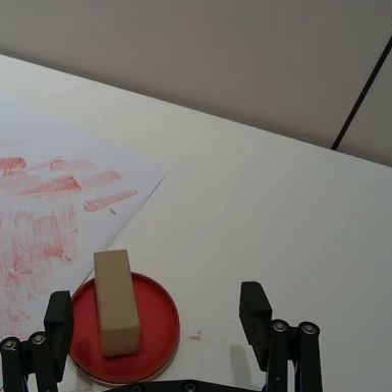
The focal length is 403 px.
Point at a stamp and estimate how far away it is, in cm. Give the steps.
Pixel: (114, 301)
Endpoints: (110, 251), (123, 354)
Span in the image = √((123 − 110)² + (354 − 251)²) = 104 px
Actual span ≈ 5.5 cm
Distance = focal length × actual span / span in the image = 403 × 5.5 / 104 = 21.3 cm
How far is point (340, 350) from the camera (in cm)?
23.6
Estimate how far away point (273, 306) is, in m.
0.253
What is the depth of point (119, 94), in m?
0.387
